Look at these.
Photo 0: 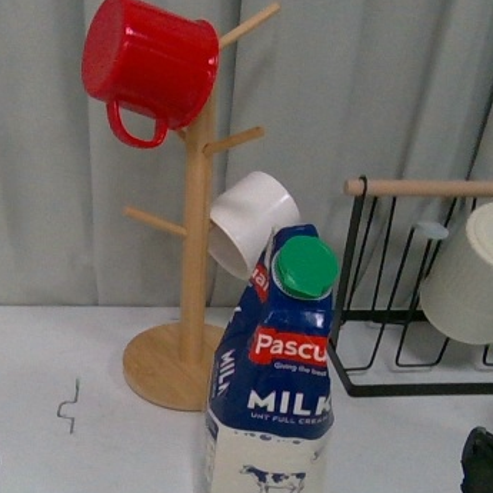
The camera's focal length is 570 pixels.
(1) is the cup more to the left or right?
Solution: left
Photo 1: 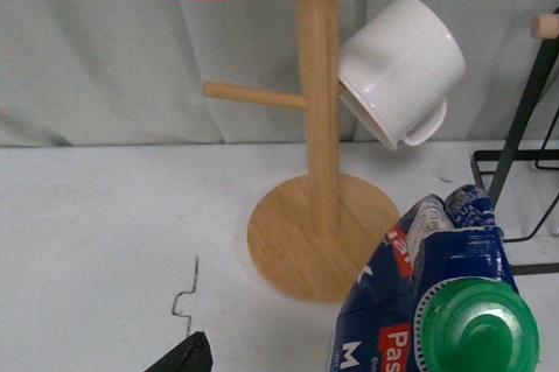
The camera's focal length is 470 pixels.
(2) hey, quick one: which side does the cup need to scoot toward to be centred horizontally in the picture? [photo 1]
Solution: left
